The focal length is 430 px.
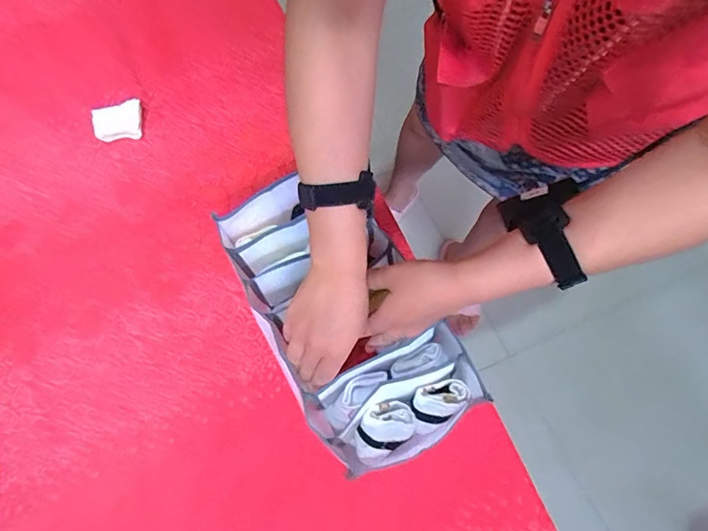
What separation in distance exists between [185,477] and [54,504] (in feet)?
0.535

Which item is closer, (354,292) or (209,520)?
(354,292)

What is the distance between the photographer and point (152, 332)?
23.56 inches

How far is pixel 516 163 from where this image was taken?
24.48 inches

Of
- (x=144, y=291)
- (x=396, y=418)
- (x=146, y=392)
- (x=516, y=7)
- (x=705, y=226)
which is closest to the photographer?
(x=705, y=226)

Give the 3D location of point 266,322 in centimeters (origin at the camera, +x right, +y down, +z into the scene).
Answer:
(-10.1, 6.6, 49.5)

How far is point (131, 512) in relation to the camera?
51.1cm

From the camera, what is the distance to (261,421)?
1.802ft

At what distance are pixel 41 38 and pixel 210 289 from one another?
685mm

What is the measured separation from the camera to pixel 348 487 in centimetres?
51.7

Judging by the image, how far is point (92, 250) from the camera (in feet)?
2.158

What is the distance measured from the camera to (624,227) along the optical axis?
310 millimetres

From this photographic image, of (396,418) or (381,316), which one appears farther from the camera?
(396,418)

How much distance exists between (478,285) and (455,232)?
785mm

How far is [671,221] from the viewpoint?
0.979 ft

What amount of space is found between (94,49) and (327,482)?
0.905m

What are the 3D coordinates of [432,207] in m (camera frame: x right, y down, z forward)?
(0.210, -0.155, 1.152)

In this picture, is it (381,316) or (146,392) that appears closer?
(381,316)

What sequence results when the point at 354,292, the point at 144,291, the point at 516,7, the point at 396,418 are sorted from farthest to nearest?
the point at 144,291, the point at 396,418, the point at 354,292, the point at 516,7

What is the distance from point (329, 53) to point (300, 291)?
0.713 ft

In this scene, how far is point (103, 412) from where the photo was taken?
563mm

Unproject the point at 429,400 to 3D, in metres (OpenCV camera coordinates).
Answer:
(0.087, 0.155, 0.492)

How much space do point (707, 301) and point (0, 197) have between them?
5.370 ft
